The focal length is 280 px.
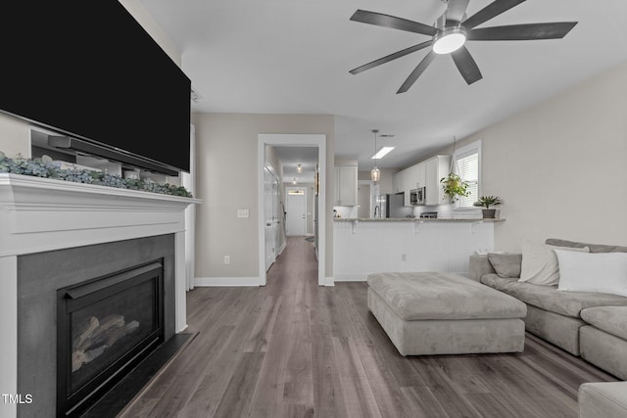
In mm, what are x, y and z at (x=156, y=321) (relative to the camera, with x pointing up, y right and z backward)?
(-875, -1222, -2184)

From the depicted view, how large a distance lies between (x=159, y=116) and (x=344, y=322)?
2390 mm

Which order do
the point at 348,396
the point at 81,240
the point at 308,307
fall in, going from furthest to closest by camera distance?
the point at 308,307 > the point at 348,396 > the point at 81,240

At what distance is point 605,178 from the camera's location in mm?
2865

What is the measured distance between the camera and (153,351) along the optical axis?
210 cm

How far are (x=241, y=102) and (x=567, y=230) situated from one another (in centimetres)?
429

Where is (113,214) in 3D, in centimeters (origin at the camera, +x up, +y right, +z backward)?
(-3, -114, -160)

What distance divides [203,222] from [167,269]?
1.90 metres

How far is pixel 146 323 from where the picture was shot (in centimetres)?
206

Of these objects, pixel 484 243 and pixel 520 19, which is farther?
pixel 484 243

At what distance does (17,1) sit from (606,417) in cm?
259

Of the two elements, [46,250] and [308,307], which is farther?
[308,307]

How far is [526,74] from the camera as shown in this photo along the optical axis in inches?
117

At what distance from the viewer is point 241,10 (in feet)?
6.73

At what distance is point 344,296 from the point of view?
12.0 ft

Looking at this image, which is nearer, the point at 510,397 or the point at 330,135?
the point at 510,397

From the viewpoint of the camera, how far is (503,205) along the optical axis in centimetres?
441

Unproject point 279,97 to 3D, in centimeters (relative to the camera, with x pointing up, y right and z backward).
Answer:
(141, -43, -356)

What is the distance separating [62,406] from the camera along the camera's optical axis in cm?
131

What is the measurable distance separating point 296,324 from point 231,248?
187 centimetres

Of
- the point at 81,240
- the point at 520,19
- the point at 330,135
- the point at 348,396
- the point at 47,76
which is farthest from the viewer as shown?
the point at 330,135

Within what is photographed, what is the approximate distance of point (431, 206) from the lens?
686cm

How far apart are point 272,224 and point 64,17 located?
471 centimetres
